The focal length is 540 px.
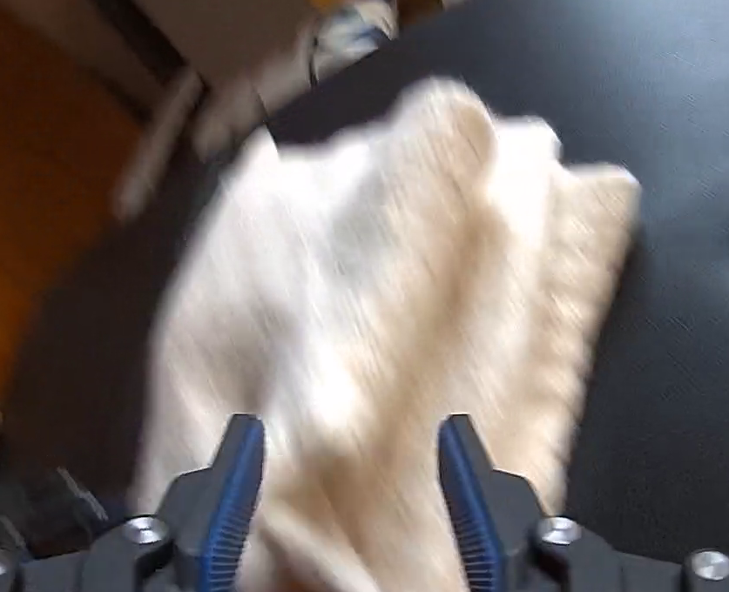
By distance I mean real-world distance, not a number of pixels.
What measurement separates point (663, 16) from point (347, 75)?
1.127ft

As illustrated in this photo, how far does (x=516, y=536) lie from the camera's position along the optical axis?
0.078 meters

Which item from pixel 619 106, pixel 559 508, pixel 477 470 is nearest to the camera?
pixel 477 470

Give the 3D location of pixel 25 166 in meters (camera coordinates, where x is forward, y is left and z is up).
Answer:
(1.314, 0.989, 0.368)

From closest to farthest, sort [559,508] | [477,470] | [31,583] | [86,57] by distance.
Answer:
[31,583] → [477,470] → [559,508] → [86,57]

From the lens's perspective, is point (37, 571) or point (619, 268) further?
point (619, 268)

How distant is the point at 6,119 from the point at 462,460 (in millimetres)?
1677

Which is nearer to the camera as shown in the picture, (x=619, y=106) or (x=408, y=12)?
(x=619, y=106)

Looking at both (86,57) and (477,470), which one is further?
(86,57)

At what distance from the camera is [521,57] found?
357 millimetres

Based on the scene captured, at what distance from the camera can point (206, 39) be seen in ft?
3.536

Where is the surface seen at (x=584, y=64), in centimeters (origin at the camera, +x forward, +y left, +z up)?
(30.9, -14.6, 15.0)

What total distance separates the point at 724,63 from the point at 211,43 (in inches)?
43.42

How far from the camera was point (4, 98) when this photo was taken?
1262mm

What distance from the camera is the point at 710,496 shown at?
0.532ft

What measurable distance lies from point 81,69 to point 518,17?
1566 mm

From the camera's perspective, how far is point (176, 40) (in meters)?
1.101

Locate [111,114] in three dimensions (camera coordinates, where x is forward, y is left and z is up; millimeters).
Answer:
(1518, 812, 576)

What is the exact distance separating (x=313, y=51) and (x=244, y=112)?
17.6cm

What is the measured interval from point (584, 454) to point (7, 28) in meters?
1.822

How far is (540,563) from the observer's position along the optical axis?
72 millimetres

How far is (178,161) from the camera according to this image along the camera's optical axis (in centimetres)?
109.2

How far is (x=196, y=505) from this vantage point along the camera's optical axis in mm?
85
